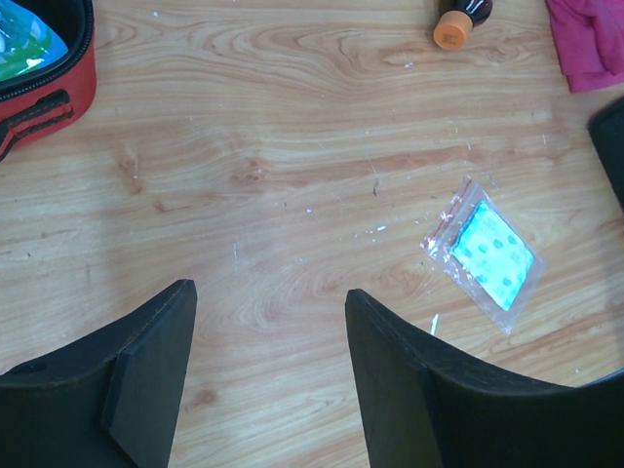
Query: whats the distance to the brown orange-capped bottle from the gripper fingers
1: 8.6cm
2: 32.9cm
3: 21.0cm
4: 13.5cm
Result: 2: 32.9cm
